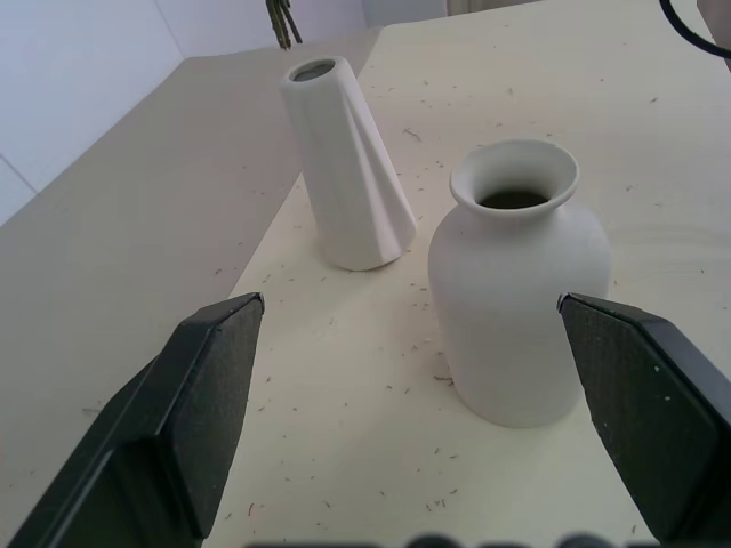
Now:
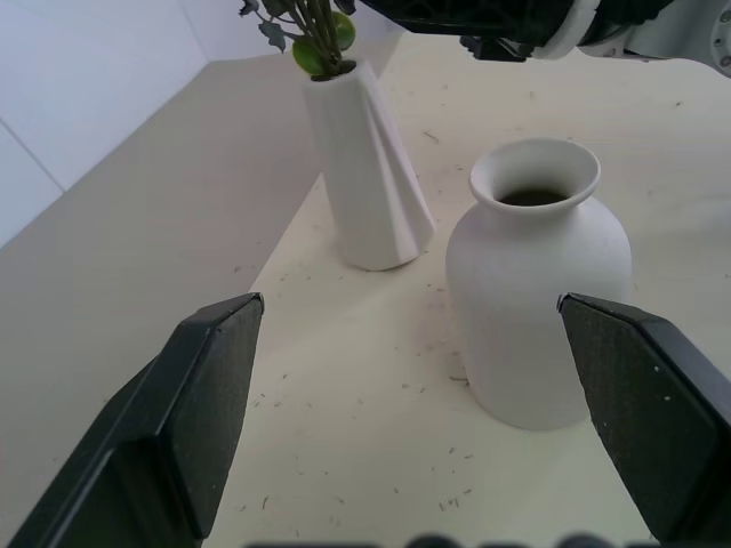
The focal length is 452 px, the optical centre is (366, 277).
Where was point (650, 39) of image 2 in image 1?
moved
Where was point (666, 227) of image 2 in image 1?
[644, 223]
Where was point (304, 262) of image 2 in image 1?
[286, 262]
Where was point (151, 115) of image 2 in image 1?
[126, 113]
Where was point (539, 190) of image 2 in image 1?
[520, 191]
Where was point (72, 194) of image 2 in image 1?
[46, 196]
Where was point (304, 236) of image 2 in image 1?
[286, 237]
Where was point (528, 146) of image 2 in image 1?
[508, 147]
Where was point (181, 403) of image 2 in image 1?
on the gripper
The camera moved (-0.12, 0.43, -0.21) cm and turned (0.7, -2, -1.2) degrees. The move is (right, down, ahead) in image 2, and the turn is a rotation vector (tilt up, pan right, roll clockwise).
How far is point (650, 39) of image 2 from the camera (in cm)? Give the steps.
In image 1: it moved, so can't triangulate
Estimated depth ≈ 21.3 cm
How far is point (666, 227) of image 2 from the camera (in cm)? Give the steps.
In image 1: (644, 223)
Lens distortion: small
Corrected for the turn = (644, 223) rotated by (-0.7, 2, 1.2) degrees = (667, 234)
Parallax in y = 234 - 227 = 7 px, too small to triangulate
Estimated depth ≈ 30.1 cm
